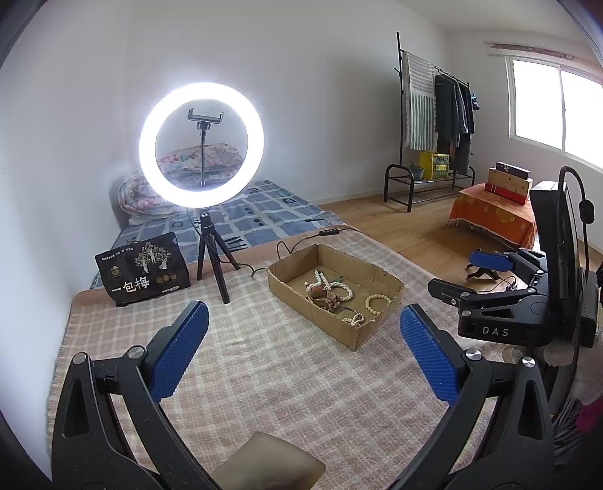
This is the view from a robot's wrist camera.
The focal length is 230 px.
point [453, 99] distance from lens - 5.3ft
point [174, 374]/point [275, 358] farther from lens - point [275, 358]
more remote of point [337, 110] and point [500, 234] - point [337, 110]
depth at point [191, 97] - 1.1ft
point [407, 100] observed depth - 5.3ft
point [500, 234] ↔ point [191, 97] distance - 6.0ft
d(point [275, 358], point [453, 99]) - 8.2ft
